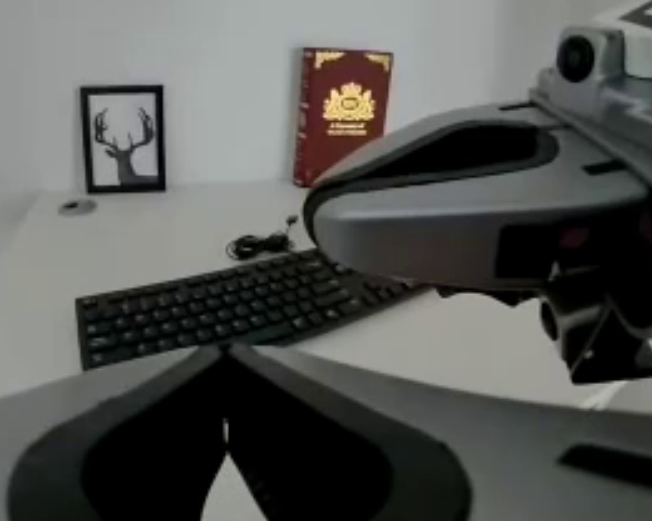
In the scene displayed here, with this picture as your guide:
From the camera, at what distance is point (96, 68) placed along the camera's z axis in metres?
0.514

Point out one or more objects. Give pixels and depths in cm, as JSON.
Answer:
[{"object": "keyboard", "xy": [221, 309], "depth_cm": 40.6}]

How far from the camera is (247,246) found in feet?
1.726

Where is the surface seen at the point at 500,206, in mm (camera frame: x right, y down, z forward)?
(47, -13, 103)

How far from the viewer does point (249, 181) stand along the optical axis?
743mm

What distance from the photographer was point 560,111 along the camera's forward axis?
13.5cm

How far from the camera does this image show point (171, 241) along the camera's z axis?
20.58 inches

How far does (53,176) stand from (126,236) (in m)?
0.255

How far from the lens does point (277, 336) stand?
38.9 centimetres

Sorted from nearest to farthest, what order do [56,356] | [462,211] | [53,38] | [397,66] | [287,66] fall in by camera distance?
[462,211] → [56,356] → [53,38] → [287,66] → [397,66]

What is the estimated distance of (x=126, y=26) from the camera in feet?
1.631

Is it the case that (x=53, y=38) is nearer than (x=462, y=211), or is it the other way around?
(x=462, y=211)

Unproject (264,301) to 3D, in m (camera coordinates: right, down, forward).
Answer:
(-0.067, 0.048, 0.433)

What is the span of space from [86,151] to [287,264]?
429mm

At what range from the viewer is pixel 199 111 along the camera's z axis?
2.075ft

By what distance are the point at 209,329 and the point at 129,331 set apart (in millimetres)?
81

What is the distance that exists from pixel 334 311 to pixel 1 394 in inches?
13.25

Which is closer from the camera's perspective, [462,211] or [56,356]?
[462,211]
